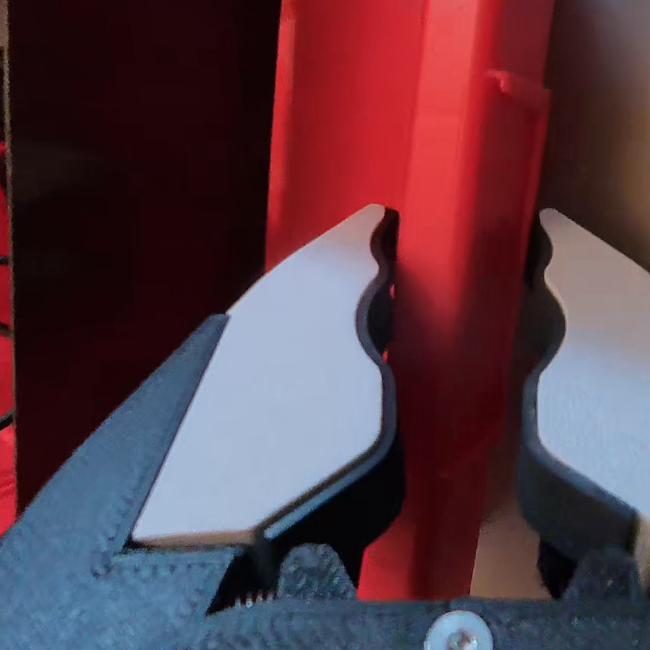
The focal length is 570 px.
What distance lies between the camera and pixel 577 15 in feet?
0.400

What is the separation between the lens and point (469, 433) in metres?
0.119

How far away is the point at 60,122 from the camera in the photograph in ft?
0.464

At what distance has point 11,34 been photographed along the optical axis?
0.129 meters

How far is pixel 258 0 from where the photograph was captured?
168mm

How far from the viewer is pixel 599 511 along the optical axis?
63mm

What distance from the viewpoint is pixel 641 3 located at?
11.1cm

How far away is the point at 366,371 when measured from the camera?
86 mm

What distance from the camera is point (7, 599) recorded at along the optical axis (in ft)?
0.229

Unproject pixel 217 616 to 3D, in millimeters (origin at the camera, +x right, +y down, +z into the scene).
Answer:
(-8, 26, 60)
